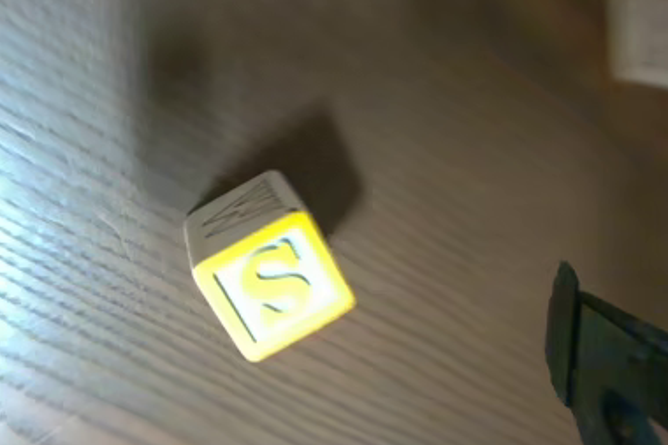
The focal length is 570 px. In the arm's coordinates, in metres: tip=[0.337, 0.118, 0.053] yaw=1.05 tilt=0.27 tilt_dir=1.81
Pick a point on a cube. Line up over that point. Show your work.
Cube: at (269, 280)
Going straight down, the gripper lands at: (223, 269)
Gap right in the picture ≈ 0.011 m
Gap up in the picture ≈ -0.004 m
Picture right, in the arm's axes = (cos(yaw), sin(yaw)) = (cos(1.05), sin(1.05)) = (0.498, 0.867)
Picture up, in the arm's axes = (-sin(yaw), cos(yaw)) = (-0.867, 0.498)
Move = gap right × picture right + gap up × picture up = 0.011 × (0.498, 0.867) + (-0.004) × (-0.867, 0.498) = (0.009, 0.008) m
New position = tip + move = (0.337, 0.118) + (0.009, 0.008) = (0.346, 0.126) m
Length of the move = √(0.009² + 0.008²) = 0.012 m
Already lined up (within 0.02 m)? 0.012 < 0.02, so yes
